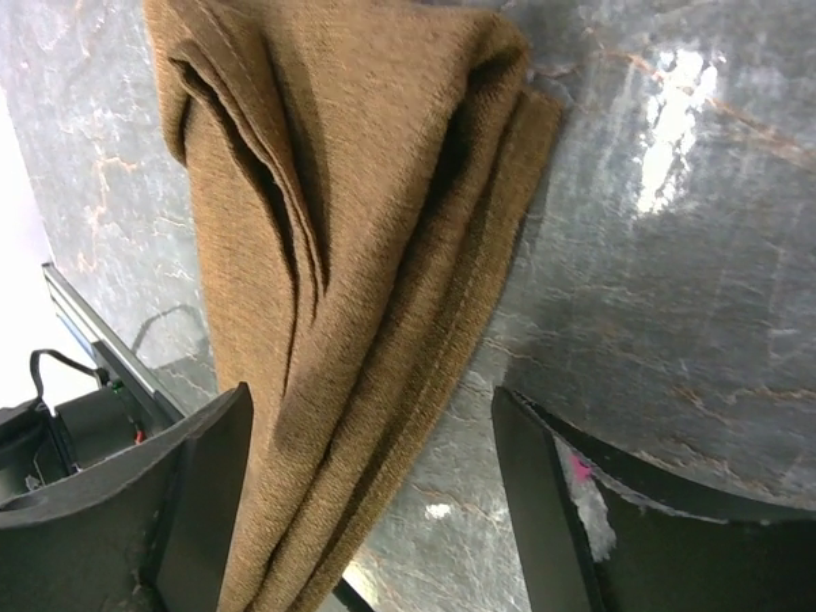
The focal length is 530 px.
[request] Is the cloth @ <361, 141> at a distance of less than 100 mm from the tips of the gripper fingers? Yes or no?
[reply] Yes
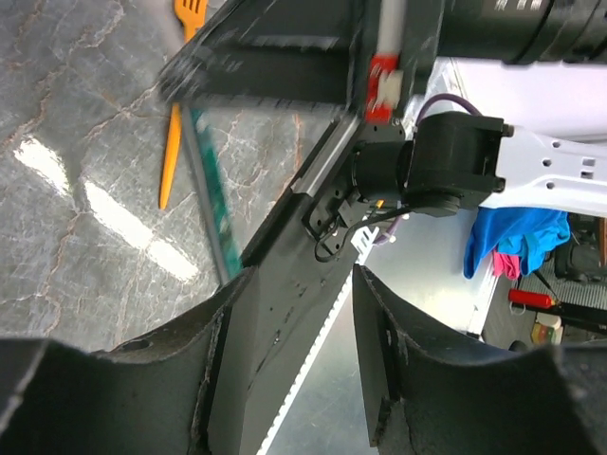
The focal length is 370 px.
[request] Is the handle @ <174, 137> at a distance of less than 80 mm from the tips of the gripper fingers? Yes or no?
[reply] No
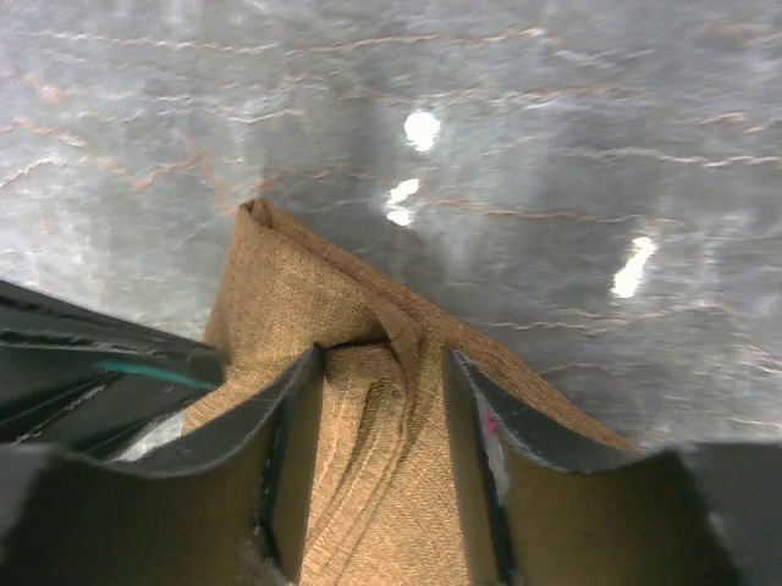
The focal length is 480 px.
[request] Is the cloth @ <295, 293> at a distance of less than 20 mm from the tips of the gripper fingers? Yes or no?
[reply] No
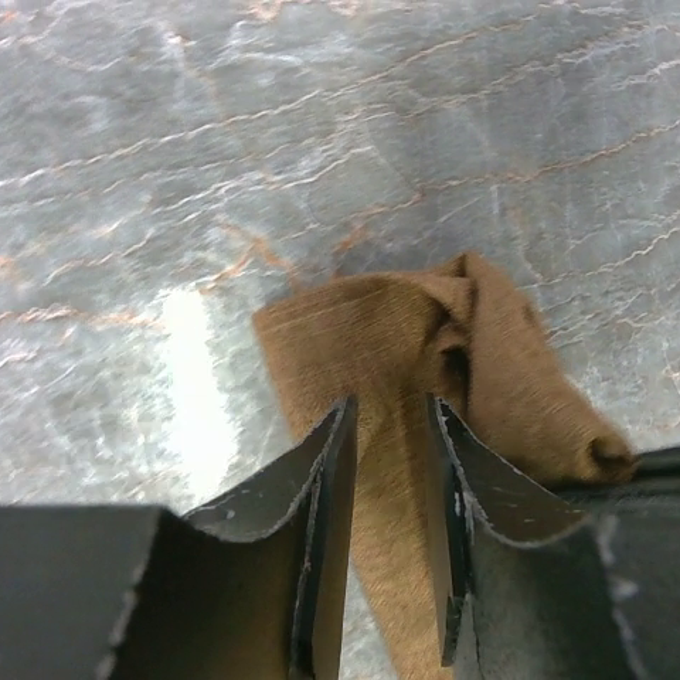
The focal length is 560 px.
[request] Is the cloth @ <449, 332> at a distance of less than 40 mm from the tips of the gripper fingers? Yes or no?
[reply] Yes
